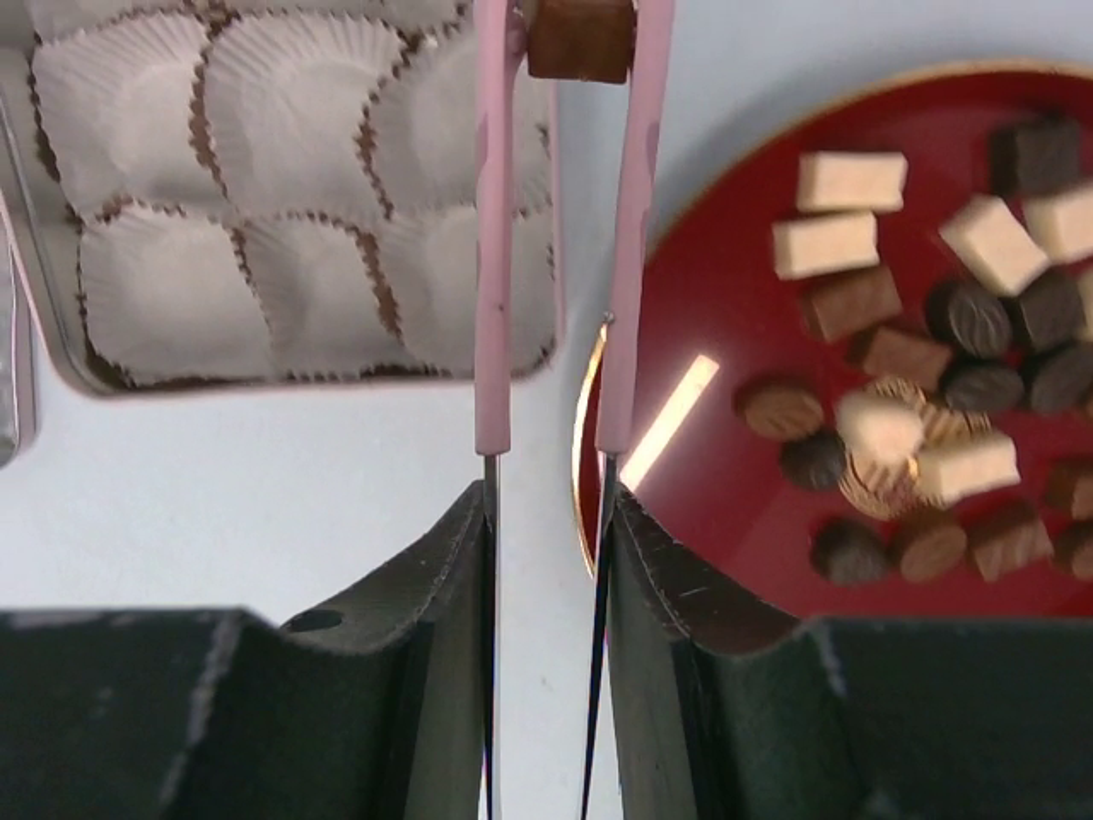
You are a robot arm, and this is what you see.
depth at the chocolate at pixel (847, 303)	26 cm
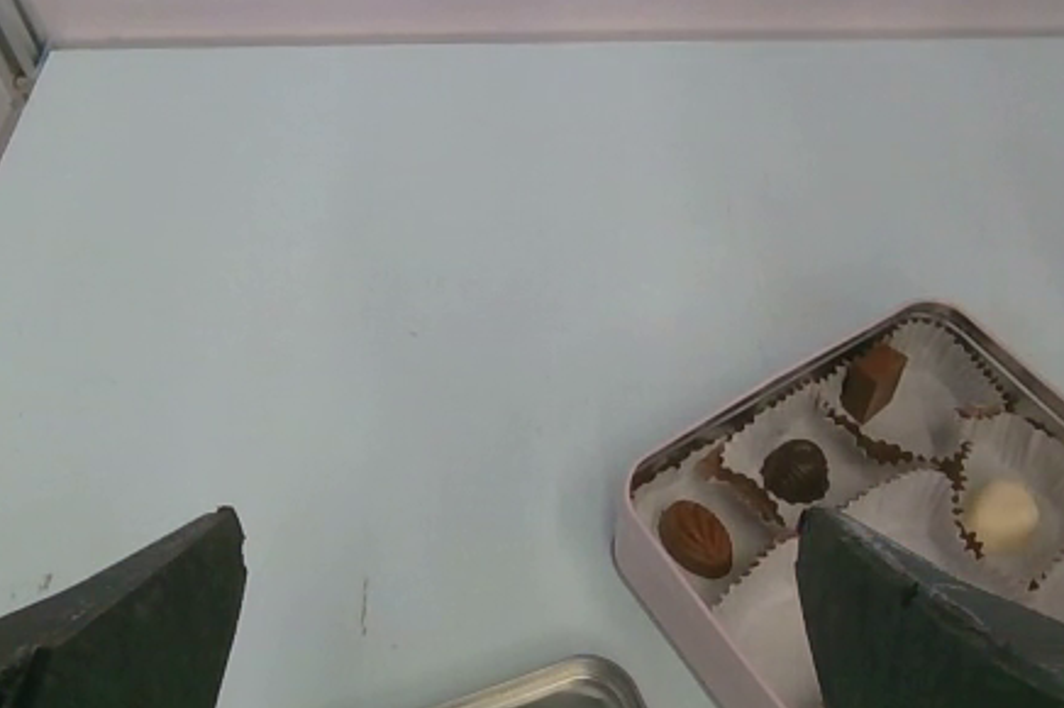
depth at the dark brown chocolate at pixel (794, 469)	41 cm
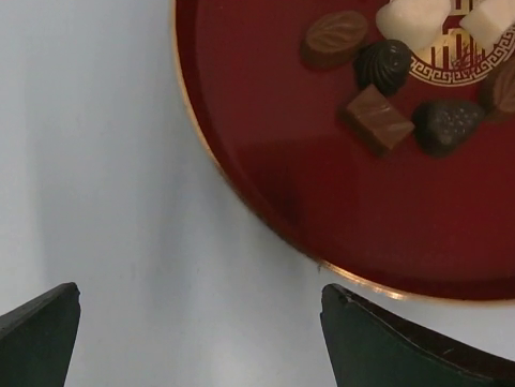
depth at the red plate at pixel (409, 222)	23 cm
